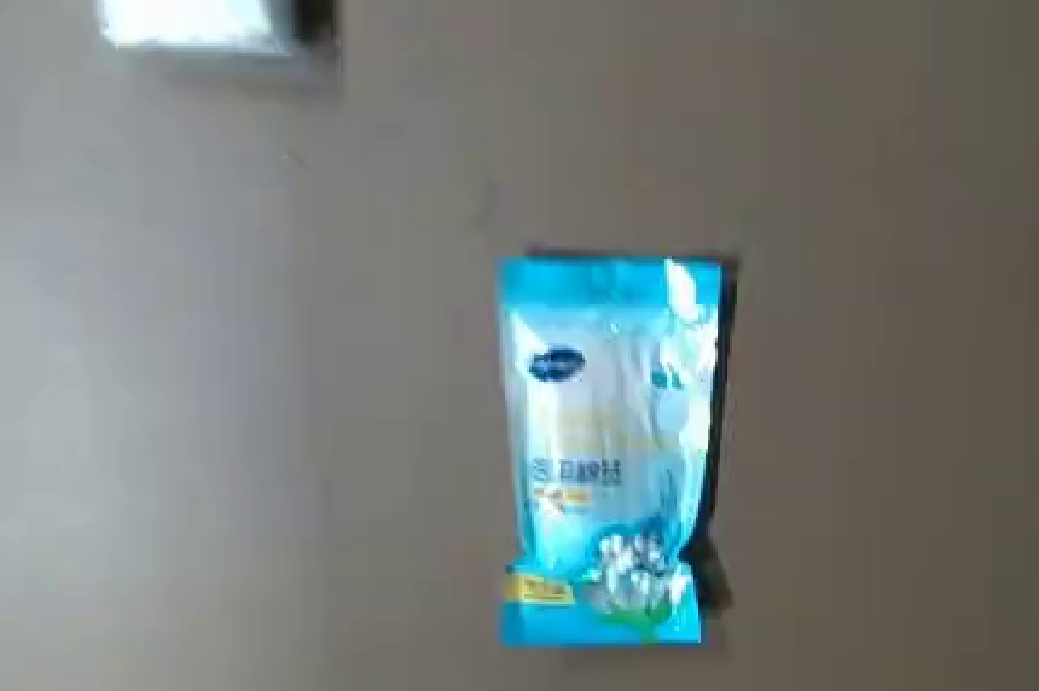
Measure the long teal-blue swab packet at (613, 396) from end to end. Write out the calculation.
Actual span ~ 17.4 cm
Edge pixels: (613, 257), (613, 643)
Span in pixels = 643 - 257 = 386 px
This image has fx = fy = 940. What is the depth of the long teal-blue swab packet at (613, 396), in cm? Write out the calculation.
Distance = focal length * actual span / span in pixels = 940 * 17.4 / 386 = 42.4 cm
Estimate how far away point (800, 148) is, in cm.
38.1
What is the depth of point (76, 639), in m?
0.457
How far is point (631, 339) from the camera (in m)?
0.400
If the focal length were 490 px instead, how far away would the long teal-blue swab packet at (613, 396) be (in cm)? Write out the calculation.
Distance = focal length * actual span / span in pixels = 490 * 17.4 / 386 = 22.1 cm
